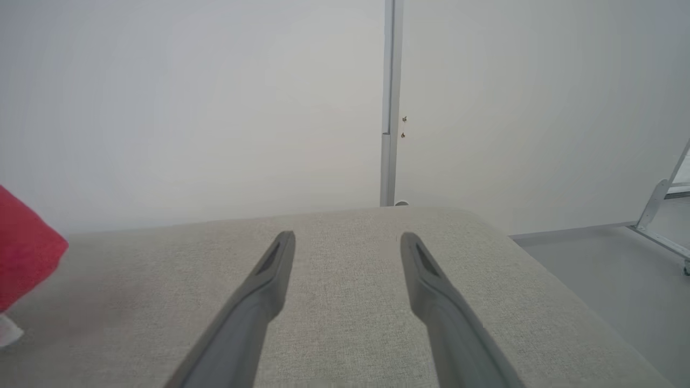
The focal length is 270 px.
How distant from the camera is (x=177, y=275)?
0.306 metres

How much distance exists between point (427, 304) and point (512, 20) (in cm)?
71.7

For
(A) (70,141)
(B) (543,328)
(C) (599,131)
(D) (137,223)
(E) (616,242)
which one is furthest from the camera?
(E) (616,242)

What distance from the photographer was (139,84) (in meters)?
0.466

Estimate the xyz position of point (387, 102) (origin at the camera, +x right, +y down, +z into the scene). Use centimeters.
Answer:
(9.3, -19.9, 57.7)

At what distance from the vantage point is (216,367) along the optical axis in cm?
5.8

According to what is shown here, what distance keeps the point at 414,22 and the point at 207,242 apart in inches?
21.76

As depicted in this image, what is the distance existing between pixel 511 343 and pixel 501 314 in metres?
0.032

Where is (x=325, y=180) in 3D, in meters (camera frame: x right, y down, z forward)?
(-0.043, -0.030, 0.605)

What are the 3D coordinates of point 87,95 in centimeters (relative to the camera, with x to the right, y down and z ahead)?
(-46.0, -17.6, 45.6)

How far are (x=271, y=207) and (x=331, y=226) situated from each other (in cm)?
25.2

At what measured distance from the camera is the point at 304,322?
0.247 m

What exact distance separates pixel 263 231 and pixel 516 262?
0.338 m

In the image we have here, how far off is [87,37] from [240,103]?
265mm

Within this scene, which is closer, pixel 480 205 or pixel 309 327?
pixel 309 327

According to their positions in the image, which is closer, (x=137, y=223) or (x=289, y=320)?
(x=289, y=320)

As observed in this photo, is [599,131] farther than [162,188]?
Yes

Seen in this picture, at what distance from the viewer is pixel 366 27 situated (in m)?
0.496

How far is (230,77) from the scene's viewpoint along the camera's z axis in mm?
489

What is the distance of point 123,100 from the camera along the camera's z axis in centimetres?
47.1

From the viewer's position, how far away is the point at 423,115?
2.039 feet

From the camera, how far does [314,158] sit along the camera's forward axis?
58.1 cm

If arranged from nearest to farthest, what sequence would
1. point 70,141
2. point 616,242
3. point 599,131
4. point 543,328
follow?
point 543,328 < point 70,141 < point 599,131 < point 616,242
